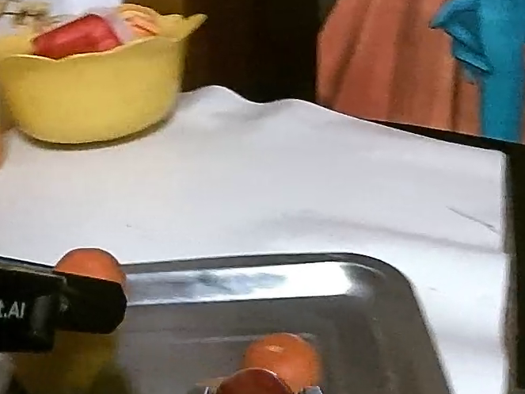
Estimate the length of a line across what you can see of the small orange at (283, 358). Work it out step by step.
Actual size ~ 3.4 cm
Endpoints: (249, 343), (322, 376)
Size in the image = sqrt((322 - 249)**2 + (376 - 343)**2) = 80 px
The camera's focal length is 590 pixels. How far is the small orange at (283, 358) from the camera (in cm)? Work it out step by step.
Depth = focal length * actual size / size in the image = 590 * 3.4 / 80 = 25.1 cm
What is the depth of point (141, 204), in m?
0.436
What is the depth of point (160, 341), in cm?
29.6
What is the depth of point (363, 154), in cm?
51.2
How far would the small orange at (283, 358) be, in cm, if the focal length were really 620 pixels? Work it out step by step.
Depth = focal length * actual size / size in the image = 620 * 3.4 / 80 = 26.4 cm
